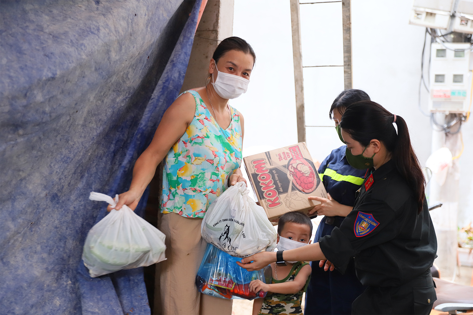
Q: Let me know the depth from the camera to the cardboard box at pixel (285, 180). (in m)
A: I'd say 1.90 metres.
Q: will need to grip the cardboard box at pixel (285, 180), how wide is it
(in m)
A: 0.30 metres wide.
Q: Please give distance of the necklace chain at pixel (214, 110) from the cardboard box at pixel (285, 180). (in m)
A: That's roughly 0.41 metres.
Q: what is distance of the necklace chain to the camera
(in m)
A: It's roughly 1.73 metres from the lens.
